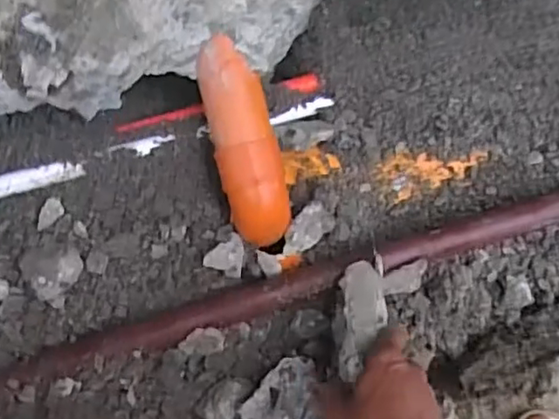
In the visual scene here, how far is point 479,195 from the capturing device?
26.48 inches

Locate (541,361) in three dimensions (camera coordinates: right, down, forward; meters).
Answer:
(0.254, 0.148, 0.617)

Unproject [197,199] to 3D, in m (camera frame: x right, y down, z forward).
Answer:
(-0.082, -0.010, 0.618)

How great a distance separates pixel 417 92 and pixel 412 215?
130 mm

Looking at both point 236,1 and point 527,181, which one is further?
point 527,181

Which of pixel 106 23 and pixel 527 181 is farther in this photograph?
pixel 527 181

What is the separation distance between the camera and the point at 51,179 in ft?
1.910

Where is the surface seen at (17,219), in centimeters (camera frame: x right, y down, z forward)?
(-26.1, 1.0, 60.2)

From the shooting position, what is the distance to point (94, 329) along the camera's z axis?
0.606 meters

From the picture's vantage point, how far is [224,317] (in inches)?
23.44

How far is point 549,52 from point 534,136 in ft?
0.289

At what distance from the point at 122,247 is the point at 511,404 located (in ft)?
1.304

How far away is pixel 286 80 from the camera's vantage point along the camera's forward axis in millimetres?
660

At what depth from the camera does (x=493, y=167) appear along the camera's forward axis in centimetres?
67.4

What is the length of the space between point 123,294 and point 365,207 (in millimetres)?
264

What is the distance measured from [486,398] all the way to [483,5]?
39.0 cm

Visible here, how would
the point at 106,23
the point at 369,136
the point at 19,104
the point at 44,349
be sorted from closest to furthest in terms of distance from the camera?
the point at 106,23
the point at 19,104
the point at 44,349
the point at 369,136

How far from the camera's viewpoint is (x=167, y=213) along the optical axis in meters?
0.611

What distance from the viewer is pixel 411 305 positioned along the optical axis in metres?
0.638

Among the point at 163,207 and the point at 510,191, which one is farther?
the point at 510,191

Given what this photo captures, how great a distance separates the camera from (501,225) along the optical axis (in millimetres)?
620

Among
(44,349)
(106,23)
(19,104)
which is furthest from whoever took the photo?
(44,349)

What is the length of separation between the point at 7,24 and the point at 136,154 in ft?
0.552
